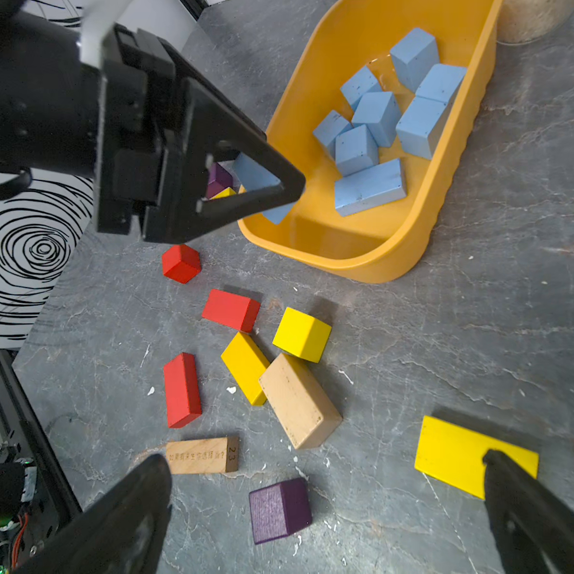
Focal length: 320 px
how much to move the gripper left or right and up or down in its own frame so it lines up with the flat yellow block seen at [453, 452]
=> right 7.3 cm and down 7.6 cm
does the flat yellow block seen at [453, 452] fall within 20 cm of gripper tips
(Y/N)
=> Y
